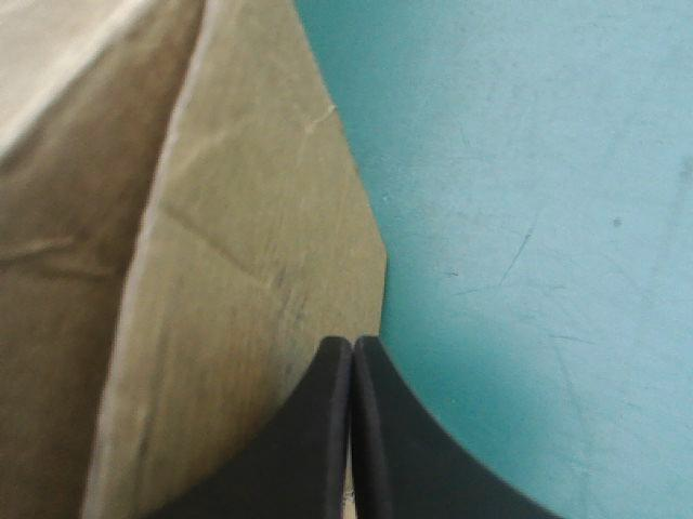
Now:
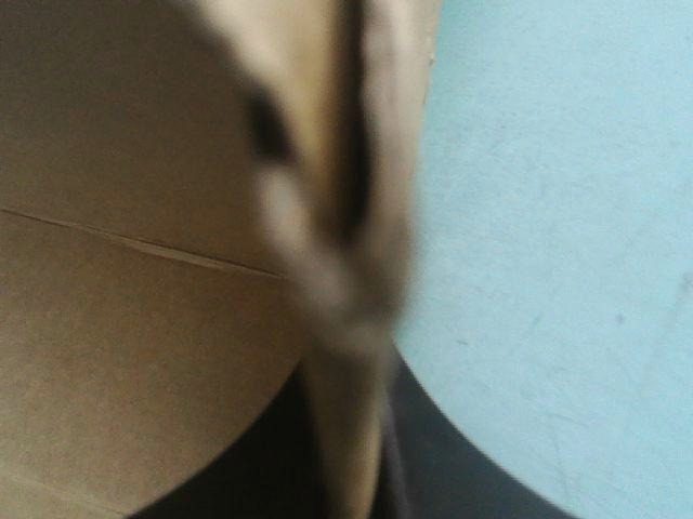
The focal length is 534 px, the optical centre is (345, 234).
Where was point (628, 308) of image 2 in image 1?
[625, 208]
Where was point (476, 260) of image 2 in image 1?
[454, 186]
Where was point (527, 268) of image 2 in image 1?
[510, 185]
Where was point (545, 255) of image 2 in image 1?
[527, 167]
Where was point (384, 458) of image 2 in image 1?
on the gripper
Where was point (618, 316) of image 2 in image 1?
[615, 218]
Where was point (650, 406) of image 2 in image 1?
[660, 308]
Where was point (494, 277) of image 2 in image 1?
[475, 201]
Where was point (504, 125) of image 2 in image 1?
[465, 31]
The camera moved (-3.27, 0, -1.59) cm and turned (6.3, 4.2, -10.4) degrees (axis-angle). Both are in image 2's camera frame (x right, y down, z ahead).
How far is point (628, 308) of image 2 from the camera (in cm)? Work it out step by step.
Same point in image 1: (625, 208)
Lens distortion: small
Corrected for the turn = (625, 208) rotated by (-6.3, -4.2, 10.4) degrees = (573, 312)
Disparity in x = 573 - 628 = -55 px
Pixels from centre = 573 - 345 = 228 px
Depth = (focal length * move right - pixels from centre * move ahead) / disparity = (534 * (-3.27) - 228 * (-1.59)) / (-55) = (-1746.18 - (-362.52)) / (-55) = -1383.66 / (-55) = 25.2 cm
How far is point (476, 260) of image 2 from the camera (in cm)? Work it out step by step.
Same point in image 1: (454, 186)
Lens distortion: small
Corrected for the turn = (454, 186) rotated by (-6.3, -4.2, 10.4) degrees = (415, 261)
Disparity in x = 415 - 476 = -61 px
Pixels from centre = 415 - 345 = 70 px
Depth = (focal length * move right - pixels from centre * move ahead) / disparity = (534 * (-3.27) - 70 * (-1.59)) / (-61) = (-1746.18 - (-111.3)) / (-61) = -1634.88 / (-61) = 26.8 cm
